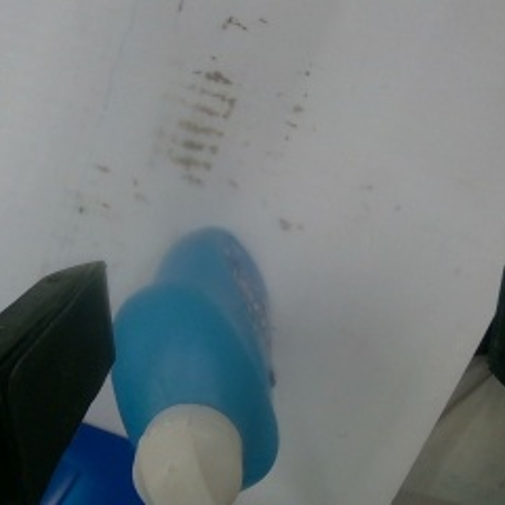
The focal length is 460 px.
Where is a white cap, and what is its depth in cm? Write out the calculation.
Pixel: (188, 459)
Edge pixels: (135, 454), (240, 454)
Apparent size = 240 - 135 = 105 px
True size ≈ 3.2 cm
Distance from the camera = focal length · true size / apparent size = 460 · 3.2 / 105 = 14.0 cm
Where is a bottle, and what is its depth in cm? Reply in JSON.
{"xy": [190, 369], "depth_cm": 15.3}
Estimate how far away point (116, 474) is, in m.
0.304
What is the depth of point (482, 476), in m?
0.472
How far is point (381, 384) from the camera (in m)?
0.333
